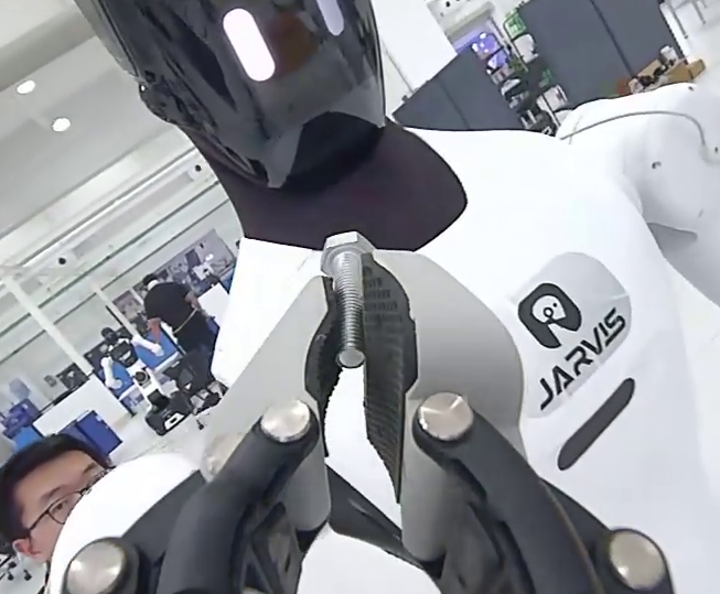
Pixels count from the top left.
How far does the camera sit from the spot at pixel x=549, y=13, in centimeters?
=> About 285.2 cm from the camera.
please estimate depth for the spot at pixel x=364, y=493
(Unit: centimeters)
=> Estimated at 28.8 cm.
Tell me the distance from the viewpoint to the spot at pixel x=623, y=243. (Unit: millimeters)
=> It's about 298 mm away.
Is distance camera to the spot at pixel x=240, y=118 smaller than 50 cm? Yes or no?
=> yes
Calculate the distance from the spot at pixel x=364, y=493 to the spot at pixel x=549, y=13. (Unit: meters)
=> My estimate is 3.244 m.
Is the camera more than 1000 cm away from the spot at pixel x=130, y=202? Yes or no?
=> no
